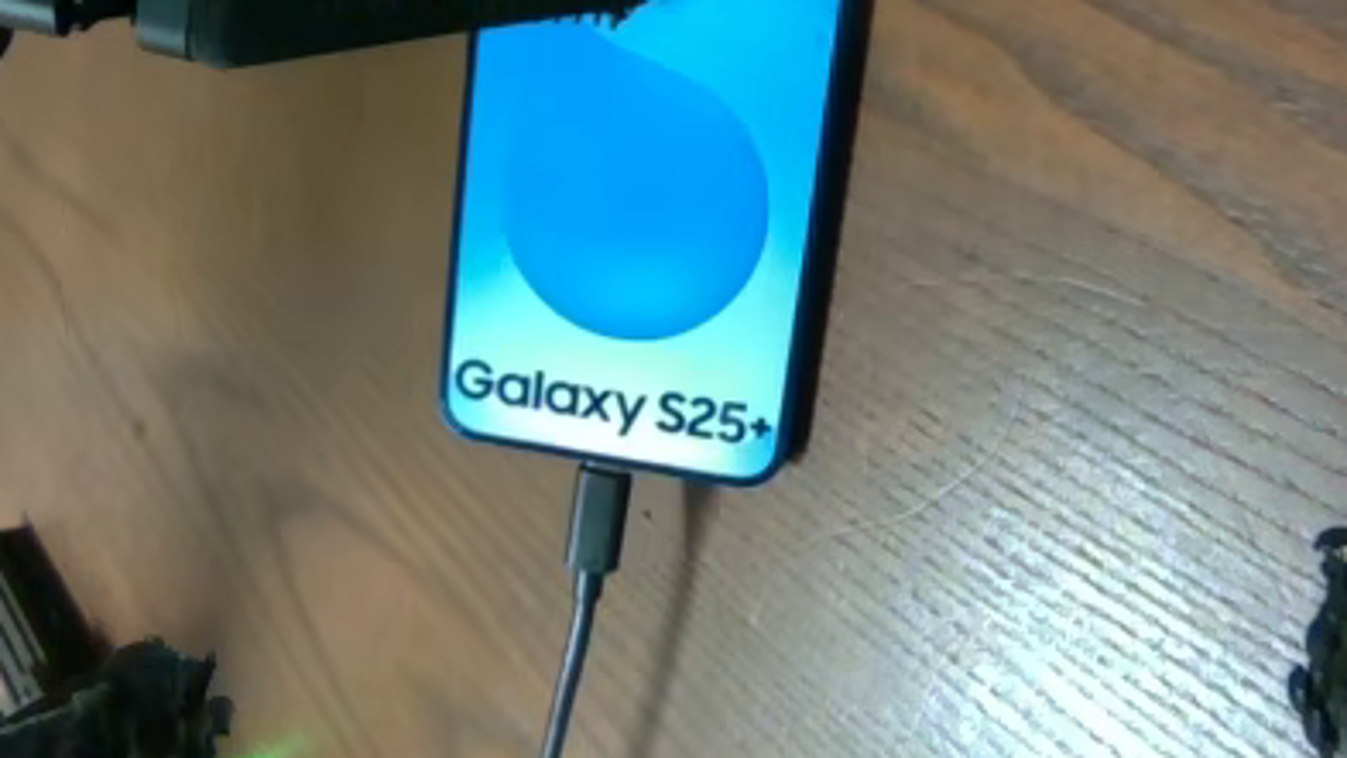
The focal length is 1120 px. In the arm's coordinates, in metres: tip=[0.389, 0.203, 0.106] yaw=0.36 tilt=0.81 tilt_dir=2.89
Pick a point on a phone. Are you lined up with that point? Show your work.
Phone: at (656, 125)
Spot straight below the gripper: (1175, 513)
Offset right in the picture ≈ -0.095 m
Offset up in the picture ≈ 0.070 m
Picture right, in the arm's axes = (cos(yaw), sin(yaw)) = (cos(0.36), sin(0.36)) = (0.936, 0.352)
Picture up, in the arm's axes = (-sin(yaw), cos(yaw)) = (-0.352, 0.936)
Move = offset right × picture right + offset up × picture up = -0.095 × (0.936, 0.352) + 0.070 × (-0.352, 0.936) = (-0.114, 0.032) m
Goal = tip + move = (0.389, 0.203) + (-0.114, 0.032) = (0.275, 0.235) m
Distance to move = √((-0.114)² + 0.032²) = 0.118 m
Lined up (within 0.02 m)? 0.118 ≥ 0.02, so no
